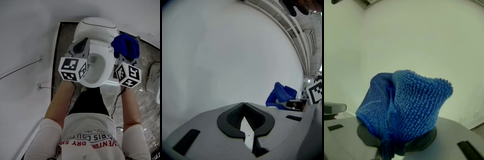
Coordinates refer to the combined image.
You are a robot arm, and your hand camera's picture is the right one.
The point at (360, 122) — depth (cm)? Round it. Digits only. Answer: 5
The point at (436, 73) — depth (cm)? Round it. Digits only. Answer: 46
The point at (357, 122) — depth (cm)? Round it. Digits only. Answer: 4
The point at (408, 118) — depth (cm)? Round it. Digits only. Answer: 5
